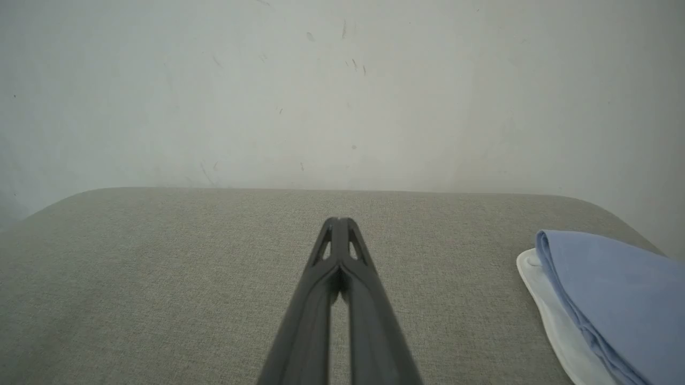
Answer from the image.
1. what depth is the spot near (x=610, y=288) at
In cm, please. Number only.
21.6
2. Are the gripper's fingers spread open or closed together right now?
Closed together
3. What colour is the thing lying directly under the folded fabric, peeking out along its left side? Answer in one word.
White
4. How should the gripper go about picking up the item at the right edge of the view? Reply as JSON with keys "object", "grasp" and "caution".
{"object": "folded blue cloth", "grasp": "open the fingers and pinch a folded edge, then lift slowly", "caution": "it is soft and may unfold or drag the white item beneath it"}
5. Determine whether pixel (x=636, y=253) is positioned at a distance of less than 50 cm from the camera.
Yes.
